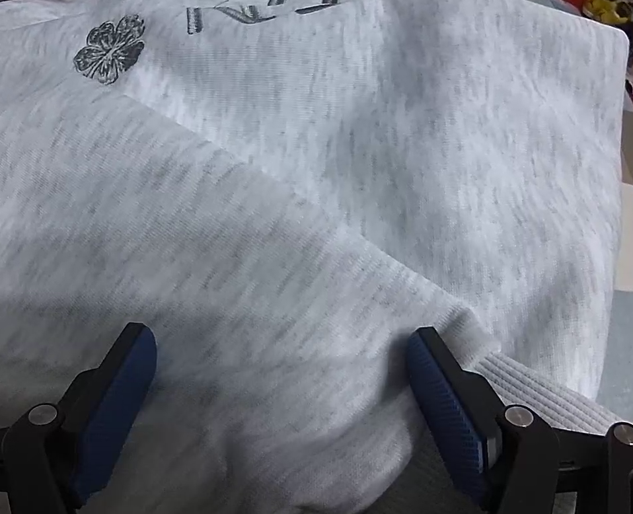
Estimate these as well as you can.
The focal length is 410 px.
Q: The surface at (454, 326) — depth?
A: 4.4 in
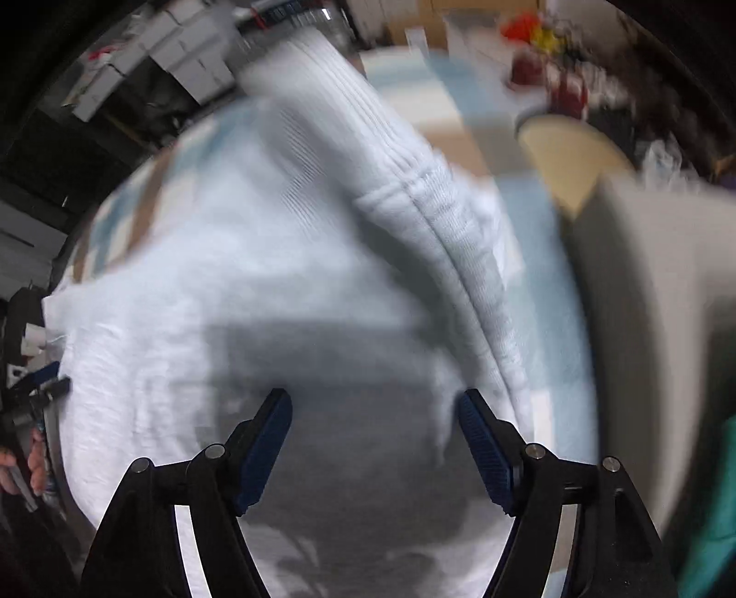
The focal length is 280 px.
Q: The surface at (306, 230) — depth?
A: 5.4 in
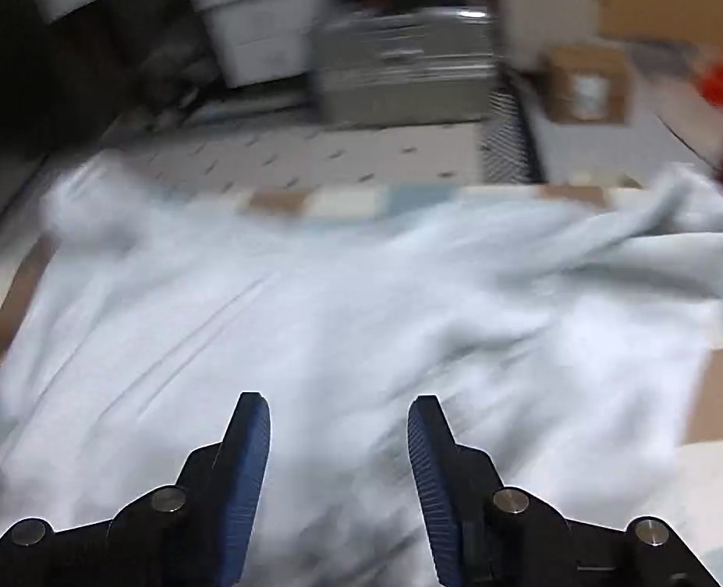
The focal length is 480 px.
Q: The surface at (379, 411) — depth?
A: 9.2 in
